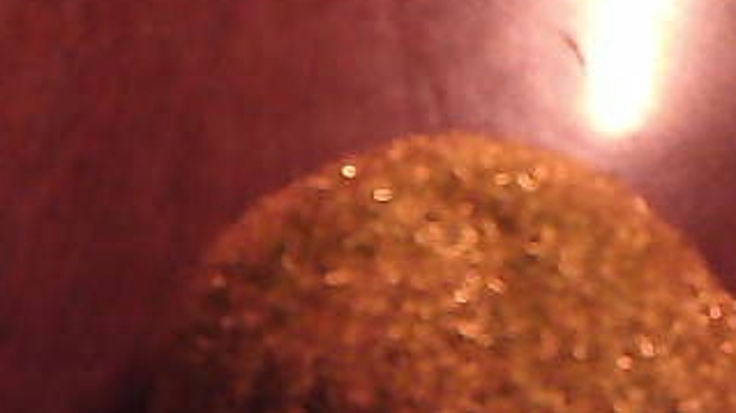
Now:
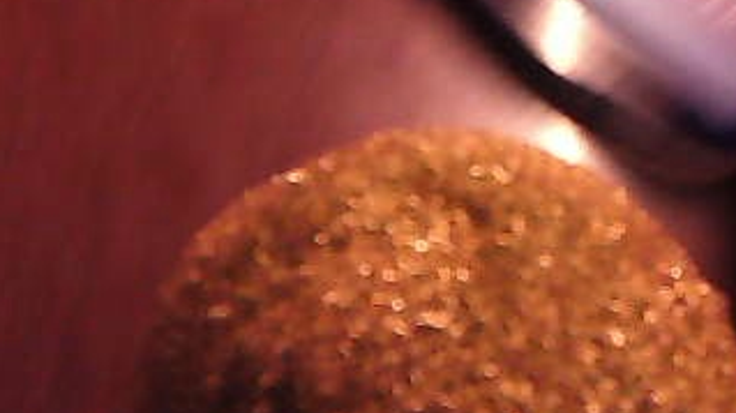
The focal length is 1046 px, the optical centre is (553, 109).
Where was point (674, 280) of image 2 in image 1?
on the gripper
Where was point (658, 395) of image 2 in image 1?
moved
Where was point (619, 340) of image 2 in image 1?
moved
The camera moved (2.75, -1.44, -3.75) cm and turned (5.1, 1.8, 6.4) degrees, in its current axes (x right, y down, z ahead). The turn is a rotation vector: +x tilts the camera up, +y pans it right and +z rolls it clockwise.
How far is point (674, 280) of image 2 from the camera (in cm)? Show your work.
Match in image 1: it moves with the camera, so can't triangulate
Estimated depth ≈ 9.7 cm
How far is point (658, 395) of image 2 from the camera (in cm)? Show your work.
Match in image 1: it moved, so can't triangulate
Estimated depth ≈ 8.9 cm
